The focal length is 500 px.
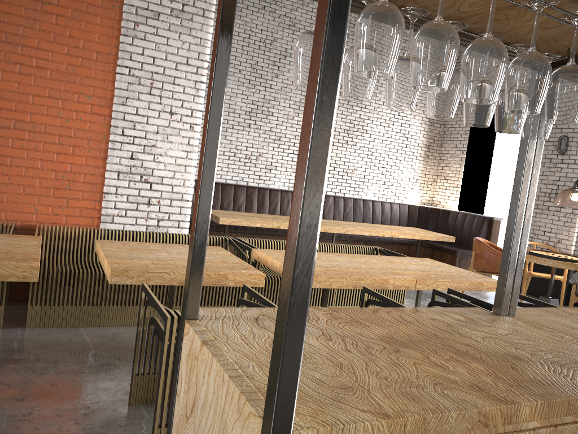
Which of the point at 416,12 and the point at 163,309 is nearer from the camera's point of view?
the point at 416,12

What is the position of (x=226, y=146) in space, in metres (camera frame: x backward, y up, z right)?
(-8.77, 1.06, -1.09)

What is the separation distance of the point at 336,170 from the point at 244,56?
9.15 ft

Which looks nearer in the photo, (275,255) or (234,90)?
(275,255)

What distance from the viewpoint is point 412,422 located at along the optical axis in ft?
3.06

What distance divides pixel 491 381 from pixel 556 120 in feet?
2.27

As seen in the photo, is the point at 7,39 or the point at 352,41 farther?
the point at 352,41

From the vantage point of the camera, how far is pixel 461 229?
943cm

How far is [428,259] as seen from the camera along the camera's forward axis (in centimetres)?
518

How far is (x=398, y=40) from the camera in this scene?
38.8 inches

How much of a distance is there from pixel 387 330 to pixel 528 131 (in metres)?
0.80

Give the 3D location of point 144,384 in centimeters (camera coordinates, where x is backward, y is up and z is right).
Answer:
(-293, -104, -84)

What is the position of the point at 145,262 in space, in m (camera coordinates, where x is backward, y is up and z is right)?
(-3.26, -0.36, -0.94)

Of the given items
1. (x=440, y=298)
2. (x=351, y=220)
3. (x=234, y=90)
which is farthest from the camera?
(x=351, y=220)

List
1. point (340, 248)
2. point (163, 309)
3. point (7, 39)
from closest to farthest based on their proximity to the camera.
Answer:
point (163, 309) → point (7, 39) → point (340, 248)

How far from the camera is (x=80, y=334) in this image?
3901mm

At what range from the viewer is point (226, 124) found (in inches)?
344

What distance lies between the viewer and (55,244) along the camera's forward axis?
4.36 meters

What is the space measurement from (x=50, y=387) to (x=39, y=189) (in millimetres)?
2033

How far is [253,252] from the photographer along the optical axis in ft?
14.5

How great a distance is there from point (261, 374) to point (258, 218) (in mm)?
6010

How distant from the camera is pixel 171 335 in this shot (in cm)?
235

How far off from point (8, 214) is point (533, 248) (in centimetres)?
754
